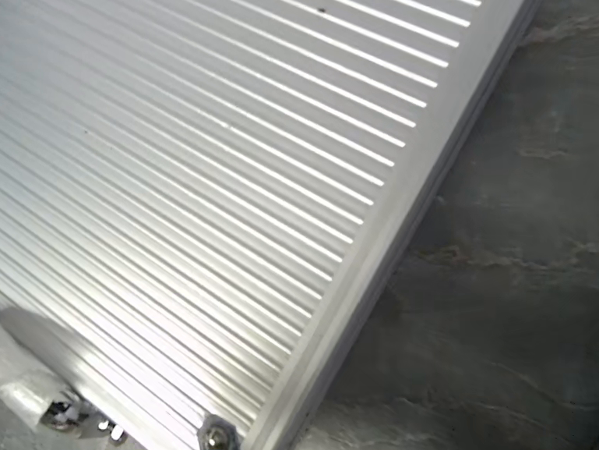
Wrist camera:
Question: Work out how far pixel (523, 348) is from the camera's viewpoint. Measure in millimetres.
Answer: 181 millimetres

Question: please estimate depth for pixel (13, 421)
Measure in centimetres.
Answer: 20.9 centimetres

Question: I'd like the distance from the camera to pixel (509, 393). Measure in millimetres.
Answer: 180 millimetres

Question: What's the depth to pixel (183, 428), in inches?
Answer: 5.2 inches

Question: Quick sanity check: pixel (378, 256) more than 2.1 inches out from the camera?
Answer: yes

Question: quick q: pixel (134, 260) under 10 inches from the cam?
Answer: yes

